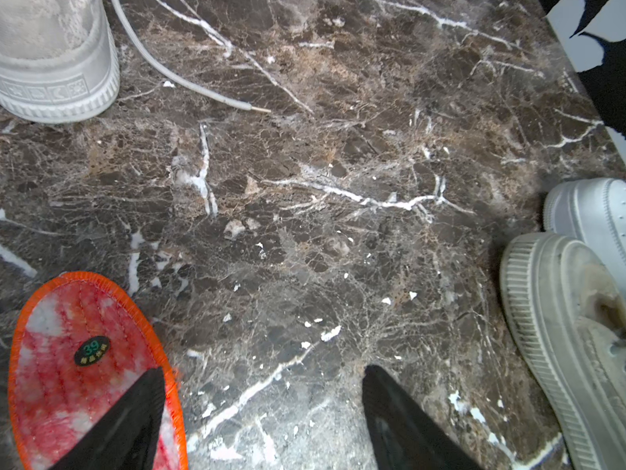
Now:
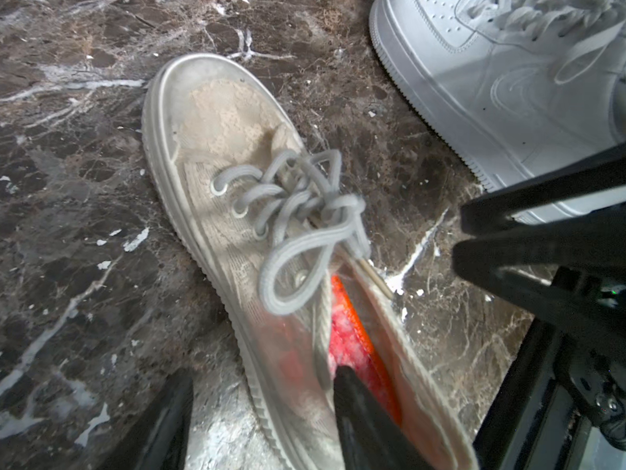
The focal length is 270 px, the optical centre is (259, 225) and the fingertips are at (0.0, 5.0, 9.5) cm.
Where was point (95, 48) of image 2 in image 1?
[336, 160]
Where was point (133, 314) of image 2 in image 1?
[316, 397]
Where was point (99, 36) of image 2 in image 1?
[340, 150]
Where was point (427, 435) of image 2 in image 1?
out of view
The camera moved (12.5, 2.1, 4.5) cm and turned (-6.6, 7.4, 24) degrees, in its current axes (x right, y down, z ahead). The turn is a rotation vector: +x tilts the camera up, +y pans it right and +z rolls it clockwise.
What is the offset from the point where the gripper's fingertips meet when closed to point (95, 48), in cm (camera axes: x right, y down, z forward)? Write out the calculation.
In image 1: (336, 160)
Lens distortion: small
With the camera's turn undone = (336, 160) rotated by (6.6, -7.4, -24) degrees = (263, 109)
Disparity in x = 263 - 95 = 168 px
Pixels from centre = 263 - 259 = 4 px
Depth = (focal length × move right - pixels from centre × move ahead) / disparity = (270 × 12.5 - 4 × 4.5) / 168 = (3375 - 18) / 168 = 3357 / 168 = 20.0 cm
Right of the camera ≈ -12.1 cm
Down from the camera ≈ -12.3 cm
From the fingertips = (right, down, depth) - fingertips = (-12.1, -12.3, 20.0) - (0.0, 5.0, 9.5) = (-12.1, -17.3, 10.5) cm
Between the fingers? no
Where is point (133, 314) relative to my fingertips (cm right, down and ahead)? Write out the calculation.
In image 1: (316, 397)
Lens distortion: small
With the camera's turn undone = (316, 397) rotated by (6.6, -7.4, -24) degrees = (332, 325)
Disparity in x = 332 - 133 = 199 px
Pixels from centre = 332 - 259 = 73 px
Depth = (focal length × move right - pixels from centre × move ahead) / disparity = (270 × 12.5 - 73 × 4.5) / 199 = (3375 - 328.5) / 199 = 3046.5 / 199 = 15.3 cm
Right of the camera ≈ -7.1 cm
Down from the camera ≈ 4.7 cm
From the fingertips = (right, down, depth) - fingertips = (-7.1, 4.7, 15.3) - (0.0, 5.0, 9.5) = (-7.1, -0.3, 5.8) cm
Between the fingers? no
